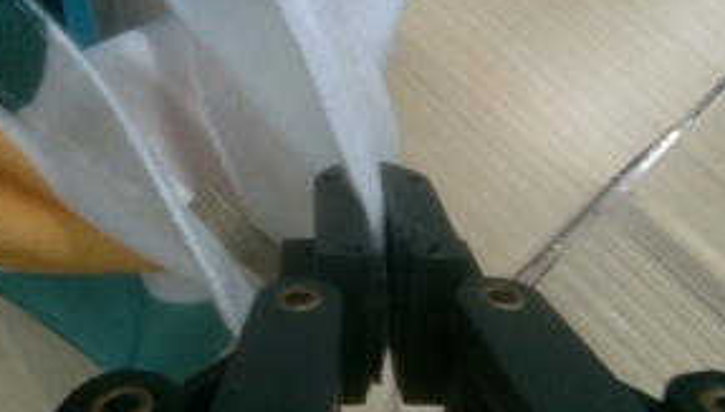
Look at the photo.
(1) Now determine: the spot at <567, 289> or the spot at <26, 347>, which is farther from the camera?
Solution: the spot at <567, 289>
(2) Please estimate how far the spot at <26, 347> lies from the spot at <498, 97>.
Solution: 22.4 centimeters
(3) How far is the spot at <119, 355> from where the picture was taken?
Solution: 17.0 centimeters
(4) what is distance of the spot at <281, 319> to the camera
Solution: 6.7 centimeters
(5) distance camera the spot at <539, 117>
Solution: 27.3 centimeters
